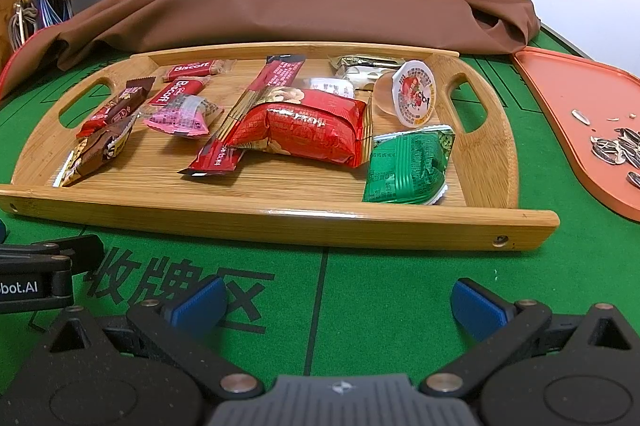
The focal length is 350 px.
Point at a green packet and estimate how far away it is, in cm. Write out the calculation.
Pixel: (409, 168)
Endpoints: (370, 158), (446, 169)
Apparent size = √((446 - 370)² + (169 - 158)²) = 77 px
Actual size ≈ 4.1 cm
Depth = focal length × actual size / apparent size = 350 × 4.1 / 77 = 18.6 cm
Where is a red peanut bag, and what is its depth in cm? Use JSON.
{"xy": [305, 128], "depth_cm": 19.3}
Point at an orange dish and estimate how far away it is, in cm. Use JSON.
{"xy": [608, 123], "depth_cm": 29.1}
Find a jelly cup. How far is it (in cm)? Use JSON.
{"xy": [411, 95], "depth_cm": 23.5}
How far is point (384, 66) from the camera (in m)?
0.305
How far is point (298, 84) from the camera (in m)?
0.274
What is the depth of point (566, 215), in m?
0.198
